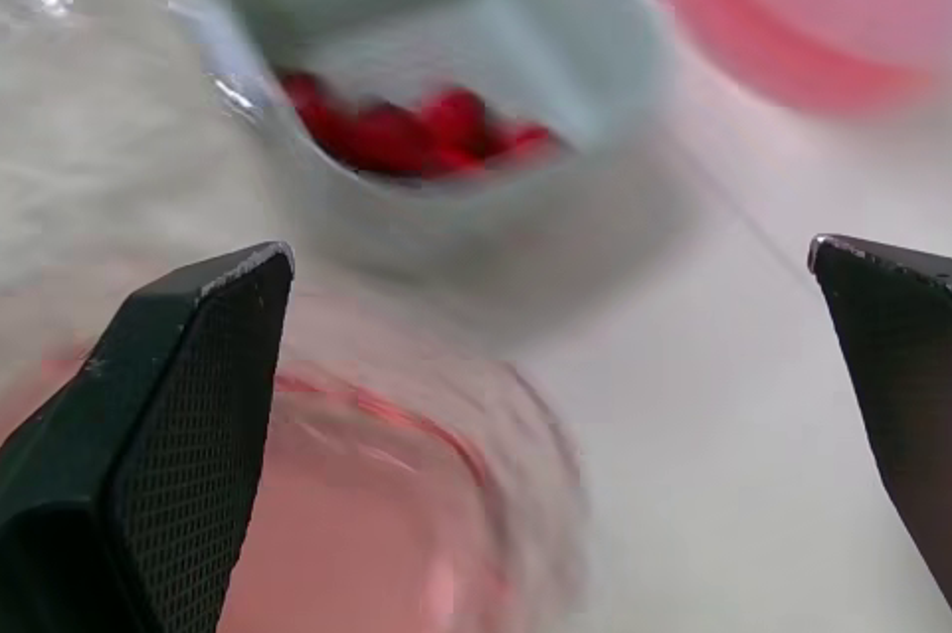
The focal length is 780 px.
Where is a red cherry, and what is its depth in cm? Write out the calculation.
Pixel: (456, 117)
Edge pixels: (440, 93), (478, 151)
Apparent size = √((478 - 440)² + (151 - 93)²) = 69 px
Real size ≈ 2.8 cm
Depth = focal length · real size / apparent size = 780 · 2.8 / 69 = 31.7 cm
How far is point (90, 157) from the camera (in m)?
0.26
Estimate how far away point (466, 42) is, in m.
0.33
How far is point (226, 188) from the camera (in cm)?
26.4
